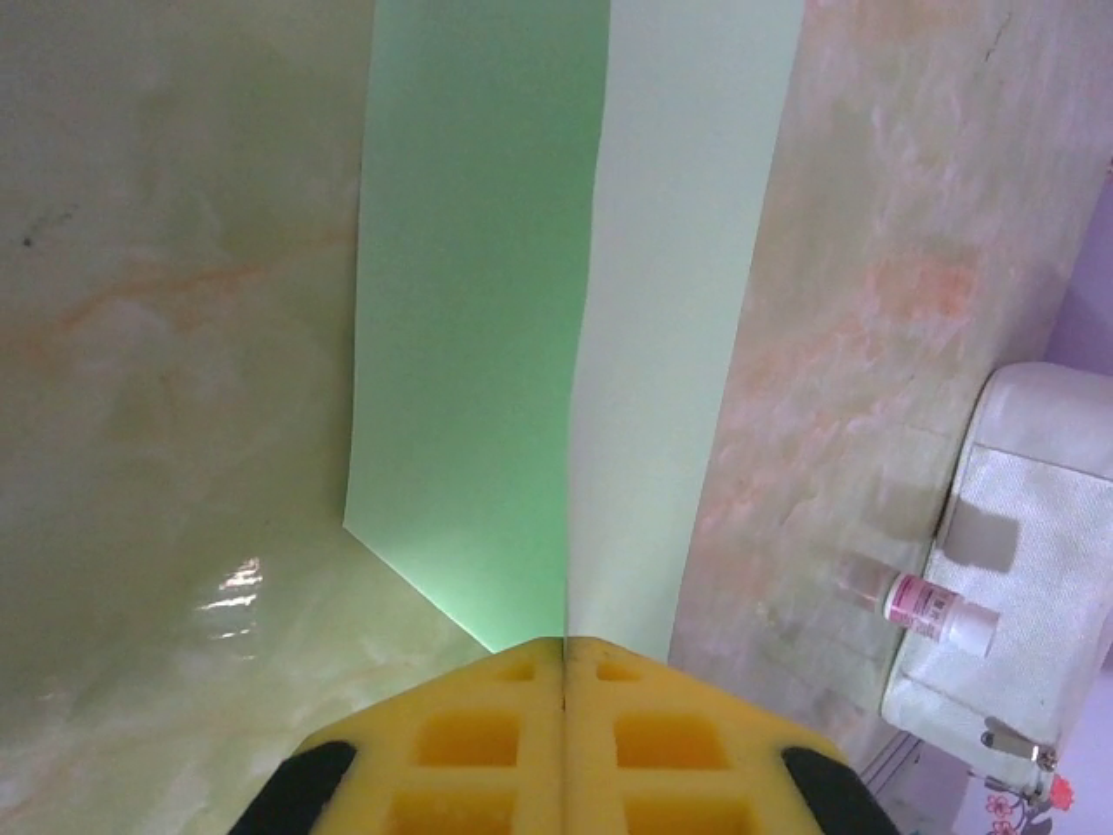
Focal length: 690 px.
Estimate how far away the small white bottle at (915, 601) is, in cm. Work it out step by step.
Actual size ≈ 2.7 cm
Opposite edges: (905, 627), (925, 580)
Size in pixels = sqrt((925 - 905)^2 + (627 - 580)^2) = 51 px
Depth = focal length * actual size / size in pixels = 690 * 2.7 / 51 = 36.5 cm
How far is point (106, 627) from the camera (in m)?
0.084
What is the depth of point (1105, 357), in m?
0.561
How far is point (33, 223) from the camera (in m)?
0.068
